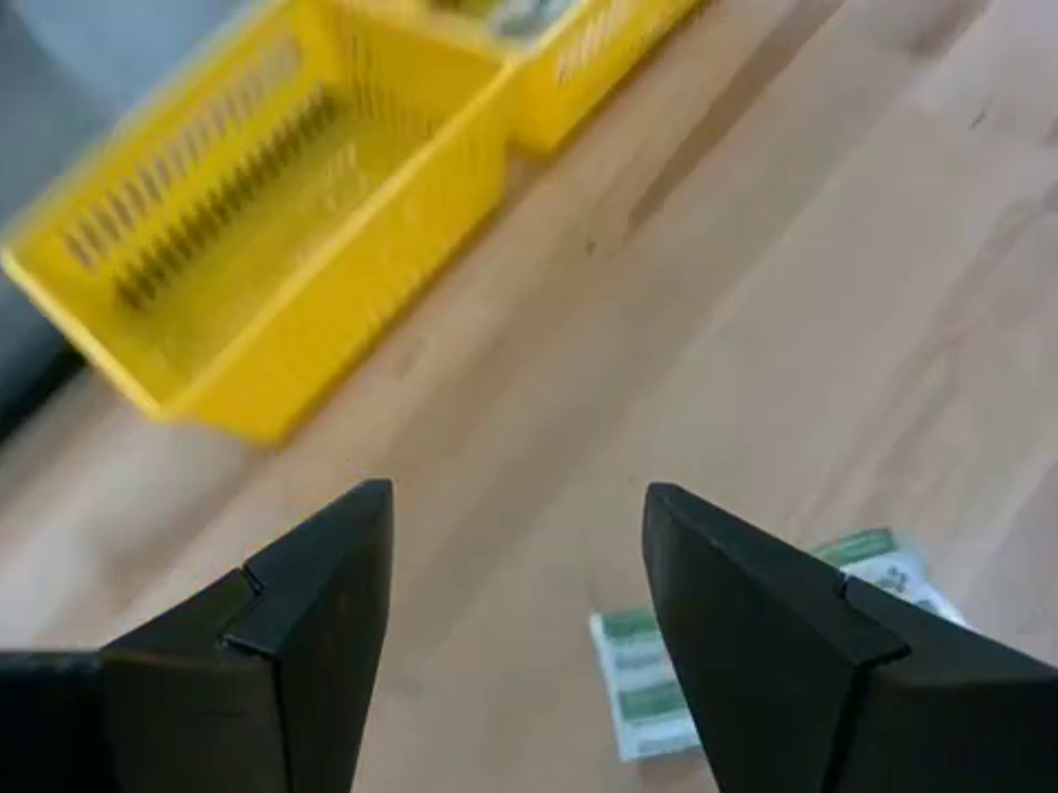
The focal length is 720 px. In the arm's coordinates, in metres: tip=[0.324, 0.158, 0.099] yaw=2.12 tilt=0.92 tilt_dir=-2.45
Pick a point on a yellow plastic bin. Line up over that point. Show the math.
Yellow plastic bin: pixel (223, 254)
Where the gripper would land: (564, 663)
Offset right in the image: about -0.121 m
Offset up in the image: about 0.159 m
Image right, in the arm's axes = (cos(yaw), sin(yaw)) = (cos(2.12), sin(2.12)) = (-0.522, 0.853)
Image up, in the arm's axes = (-sin(yaw), cos(yaw)) = (-0.853, -0.522)
Move = offset right * image right + offset up * image up = -0.121 * (-0.522, 0.853) + 0.159 * (-0.853, -0.522) = (-0.072, -0.186) m
Goal = tip + move = (0.324, 0.158) + (-0.072, -0.186) = (0.252, -0.028) m
Distance to move = sqrt((-0.072)^2 + (-0.186)^2) = 0.199 m
Lined up before moving (within 0.02 m)? 0.199 >= 0.02, so no
